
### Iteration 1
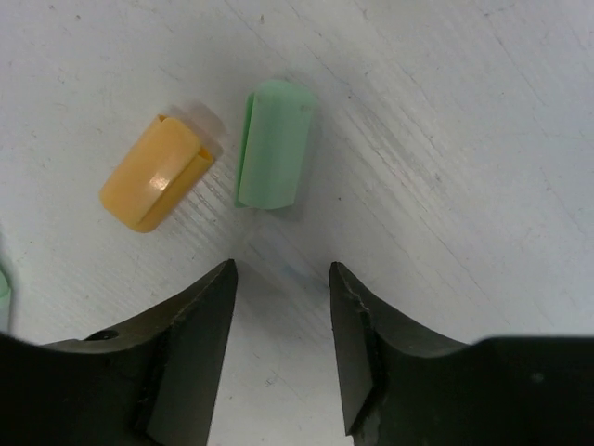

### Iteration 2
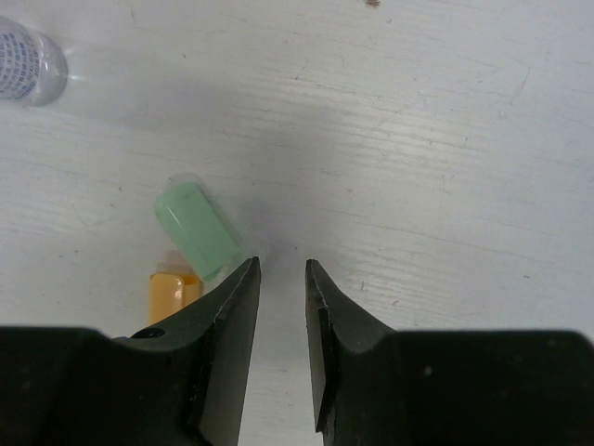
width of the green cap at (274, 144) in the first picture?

2.3cm

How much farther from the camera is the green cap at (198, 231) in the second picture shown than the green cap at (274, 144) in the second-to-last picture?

4.6cm

